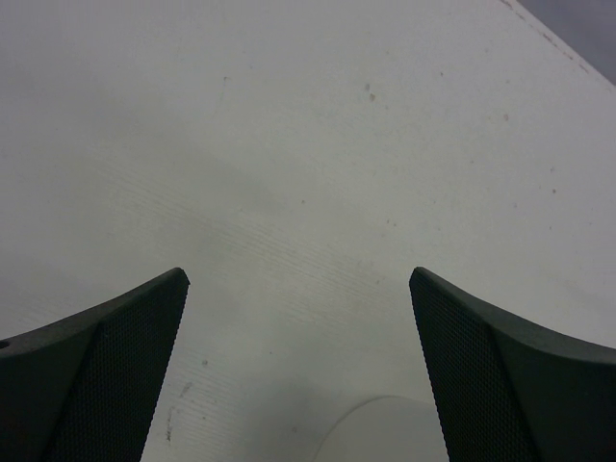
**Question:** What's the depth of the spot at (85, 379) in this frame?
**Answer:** 9.5 centimetres.

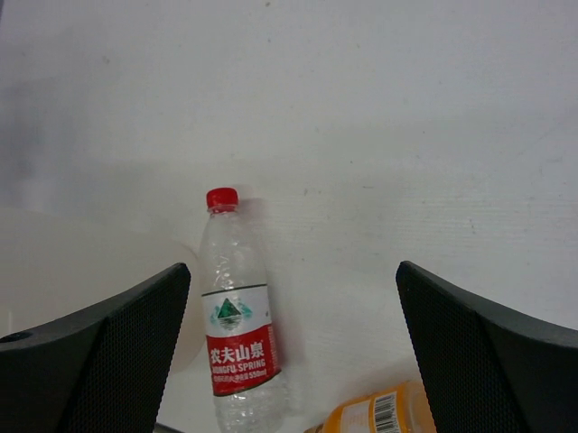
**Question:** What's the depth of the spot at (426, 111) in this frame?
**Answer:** 31.9 centimetres.

